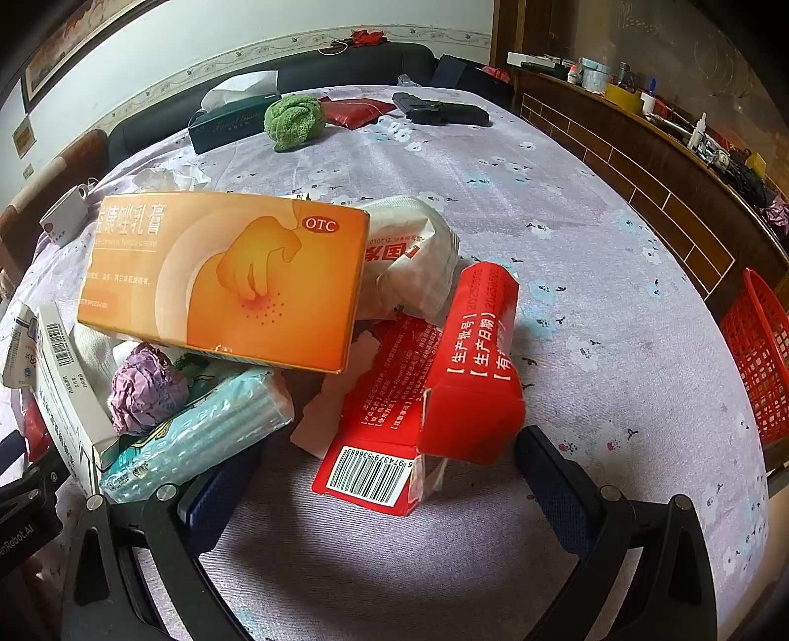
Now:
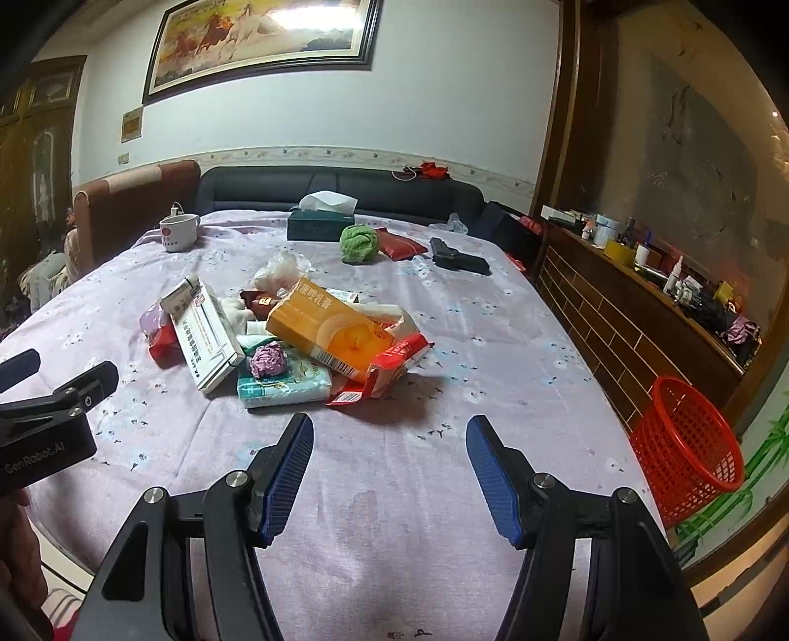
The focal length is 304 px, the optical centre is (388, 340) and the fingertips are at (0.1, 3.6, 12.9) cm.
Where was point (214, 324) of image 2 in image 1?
[58, 385]
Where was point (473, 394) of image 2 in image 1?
[583, 352]
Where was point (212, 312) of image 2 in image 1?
[52, 362]
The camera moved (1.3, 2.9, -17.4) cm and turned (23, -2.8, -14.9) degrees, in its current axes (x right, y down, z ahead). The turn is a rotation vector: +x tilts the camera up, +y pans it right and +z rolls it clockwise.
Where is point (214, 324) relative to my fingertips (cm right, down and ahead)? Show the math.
In image 1: (58, 385)
Lens distortion: too large to triangulate
Depth by eye: about 24.3 cm
Right of the camera: about -15.8 cm
Down from the camera: about -1.5 cm
Offset = (right, down, depth) - fingertips = (-15.8, -1.5, 24.3) - (0.1, 3.6, 12.9) = (-15.9, -5.1, 11.4) cm
Between the fingers? no
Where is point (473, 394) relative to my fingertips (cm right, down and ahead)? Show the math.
In image 1: (583, 352)
Lens distortion: large, but it mostly cancels out here
Corrected for the turn = (583, 352) rotated by (-23, 2.8, 14.9) degrees = (606, 550)
Shift in y = 550 - 394 = 156 px
Pixels from centre = 550 - 340 = 210 px
Depth = (focal length * move down - pixels from centre * move ahead) / shift = (304 * 2.9 - 210 * (-17.4)) / 156 = (881.6 - (-3654)) / 156 = 4535.6 / 156 = 29.1 cm
Right of the camera: about 8.3 cm
Down from the camera: about 5.3 cm
Offset = (right, down, depth) - fingertips = (8.3, 5.3, 29.1) - (0.1, 3.6, 12.9) = (8.2, 1.7, 16.2) cm
Between the fingers? no
